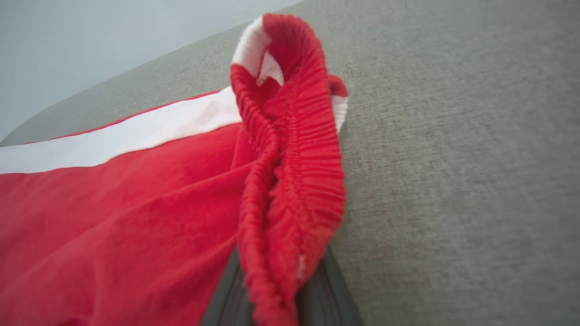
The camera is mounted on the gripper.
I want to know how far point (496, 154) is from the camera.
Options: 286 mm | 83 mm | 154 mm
83 mm
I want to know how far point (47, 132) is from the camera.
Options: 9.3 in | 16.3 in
9.3 in
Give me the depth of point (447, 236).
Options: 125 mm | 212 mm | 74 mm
74 mm
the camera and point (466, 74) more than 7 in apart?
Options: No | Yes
No
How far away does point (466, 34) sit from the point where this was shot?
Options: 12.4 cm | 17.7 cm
12.4 cm
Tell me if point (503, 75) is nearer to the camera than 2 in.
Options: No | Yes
No
